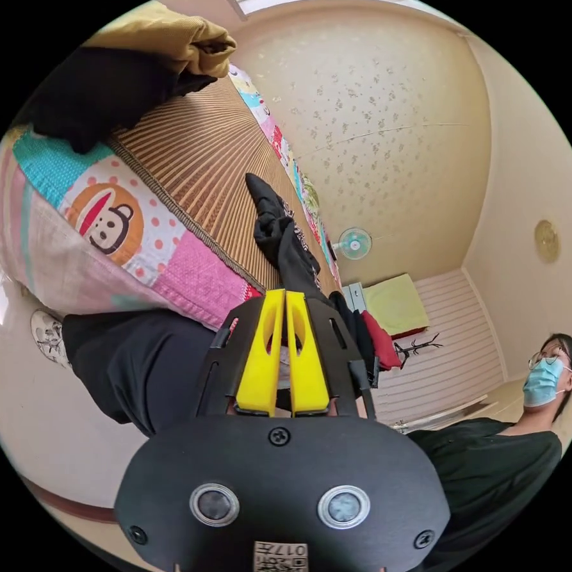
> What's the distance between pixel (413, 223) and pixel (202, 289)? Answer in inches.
117.7 inches
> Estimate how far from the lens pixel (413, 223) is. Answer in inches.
87.5 inches
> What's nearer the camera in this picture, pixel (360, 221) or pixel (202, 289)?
pixel (202, 289)
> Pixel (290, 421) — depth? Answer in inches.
1.9 inches
